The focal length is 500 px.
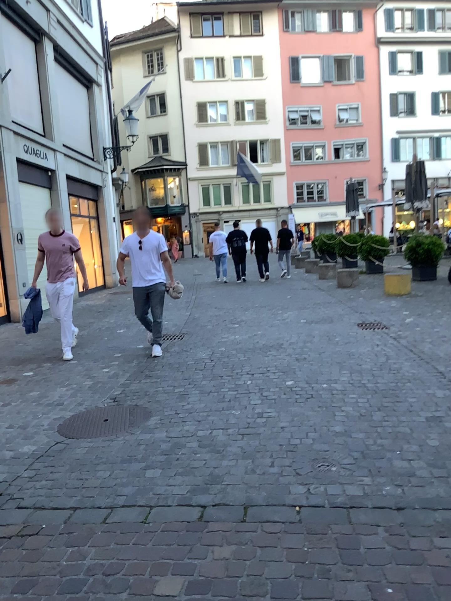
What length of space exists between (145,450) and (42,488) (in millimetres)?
649

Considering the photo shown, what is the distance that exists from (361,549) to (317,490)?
50cm

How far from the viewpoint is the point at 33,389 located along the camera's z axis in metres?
4.73

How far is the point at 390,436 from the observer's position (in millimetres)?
3098

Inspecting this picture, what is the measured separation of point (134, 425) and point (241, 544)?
5.76 ft

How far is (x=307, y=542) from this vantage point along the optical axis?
209cm

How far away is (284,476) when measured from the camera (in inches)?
106

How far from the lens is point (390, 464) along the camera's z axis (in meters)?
2.73

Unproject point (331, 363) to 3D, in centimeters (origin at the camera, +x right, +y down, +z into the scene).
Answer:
(104, 68, 486)

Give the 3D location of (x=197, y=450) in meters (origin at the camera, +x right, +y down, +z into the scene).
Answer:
(-0.17, 0.98, 3.12)

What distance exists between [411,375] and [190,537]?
9.24ft

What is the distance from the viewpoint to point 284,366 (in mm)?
4910

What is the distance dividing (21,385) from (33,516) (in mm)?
2581

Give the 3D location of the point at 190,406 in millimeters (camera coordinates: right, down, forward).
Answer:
(-274, 901, 4012)

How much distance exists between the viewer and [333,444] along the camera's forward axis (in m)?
3.06

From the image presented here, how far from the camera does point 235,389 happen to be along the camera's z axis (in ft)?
14.2

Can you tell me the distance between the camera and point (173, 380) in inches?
188
